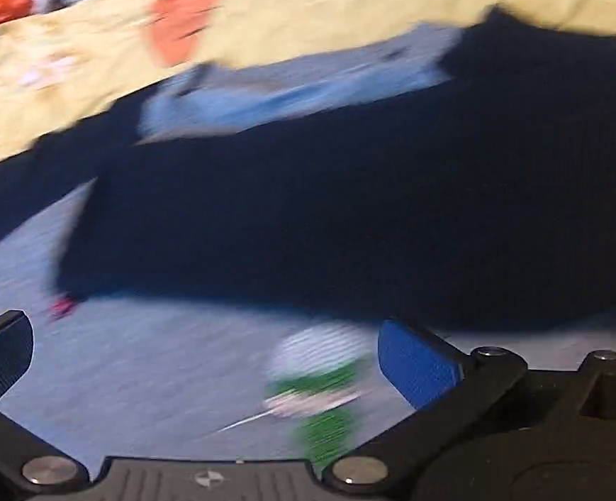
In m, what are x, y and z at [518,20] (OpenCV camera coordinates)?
(0.121, -0.121, 0.255)

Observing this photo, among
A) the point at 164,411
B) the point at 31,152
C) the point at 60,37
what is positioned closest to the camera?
the point at 164,411

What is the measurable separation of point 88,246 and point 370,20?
0.229m

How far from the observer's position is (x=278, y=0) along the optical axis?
391 millimetres

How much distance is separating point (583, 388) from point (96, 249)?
0.247m

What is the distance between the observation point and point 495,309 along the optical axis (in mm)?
177

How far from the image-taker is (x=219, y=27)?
403mm

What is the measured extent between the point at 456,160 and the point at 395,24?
6.00 inches

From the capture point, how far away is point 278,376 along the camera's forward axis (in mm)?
197

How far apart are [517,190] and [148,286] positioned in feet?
0.566

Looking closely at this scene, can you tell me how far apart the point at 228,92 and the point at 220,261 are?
0.145 m

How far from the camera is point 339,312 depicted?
204 mm

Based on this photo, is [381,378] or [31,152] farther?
[31,152]

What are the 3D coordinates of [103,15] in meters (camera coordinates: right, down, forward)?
(-0.227, -0.267, 0.527)

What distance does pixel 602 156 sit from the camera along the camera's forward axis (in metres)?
0.182

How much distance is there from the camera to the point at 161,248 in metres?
0.251

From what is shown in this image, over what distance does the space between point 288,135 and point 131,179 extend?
0.096 meters

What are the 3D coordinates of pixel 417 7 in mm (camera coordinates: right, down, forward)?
(76, -154, 313)

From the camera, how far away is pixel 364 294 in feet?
0.663

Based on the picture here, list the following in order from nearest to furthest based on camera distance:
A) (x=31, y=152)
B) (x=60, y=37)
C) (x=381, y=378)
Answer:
(x=381, y=378), (x=31, y=152), (x=60, y=37)

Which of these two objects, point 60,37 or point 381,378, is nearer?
point 381,378

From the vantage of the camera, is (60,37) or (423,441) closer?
(423,441)

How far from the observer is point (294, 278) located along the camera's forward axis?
218 mm
